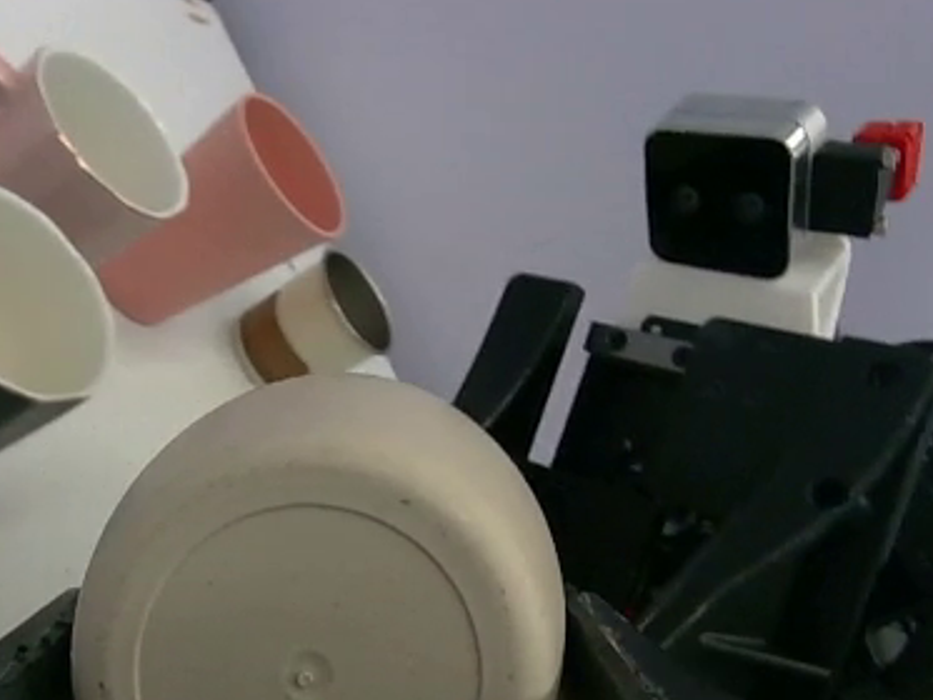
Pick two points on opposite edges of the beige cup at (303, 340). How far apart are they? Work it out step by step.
Physical size ~ 10.4 cm
Opposite edges: (255, 376), (374, 288)
Apparent size = sqrt((374 - 255)**2 + (376 - 288)**2) = 148 px
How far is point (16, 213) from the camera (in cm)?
34.0
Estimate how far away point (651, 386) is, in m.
0.27
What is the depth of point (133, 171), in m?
0.45
